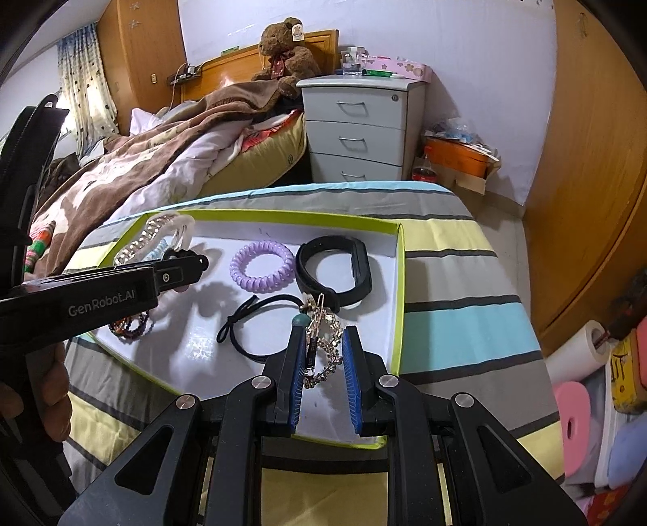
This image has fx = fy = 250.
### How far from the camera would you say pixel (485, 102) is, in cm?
74.9

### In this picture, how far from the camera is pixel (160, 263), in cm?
13.0

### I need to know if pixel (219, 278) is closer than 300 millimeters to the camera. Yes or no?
Yes

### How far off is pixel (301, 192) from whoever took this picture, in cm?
27.4

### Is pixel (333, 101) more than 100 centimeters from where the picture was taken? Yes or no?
No

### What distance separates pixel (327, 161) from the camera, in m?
0.925

